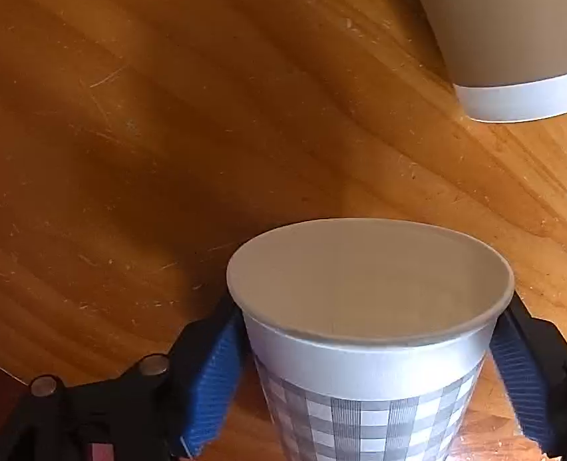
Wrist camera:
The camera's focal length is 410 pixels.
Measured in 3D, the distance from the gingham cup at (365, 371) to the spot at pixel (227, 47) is 3.9 inches.
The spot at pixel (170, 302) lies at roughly 5.0 inches from the camera.
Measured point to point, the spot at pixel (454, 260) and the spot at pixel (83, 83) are 4.7 inches apart.
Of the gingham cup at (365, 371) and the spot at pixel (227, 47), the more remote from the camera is the spot at pixel (227, 47).
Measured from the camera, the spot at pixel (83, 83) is 4.2 inches away.
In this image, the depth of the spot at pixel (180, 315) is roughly 5.1 inches.
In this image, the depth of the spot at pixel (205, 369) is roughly 3.4 inches.
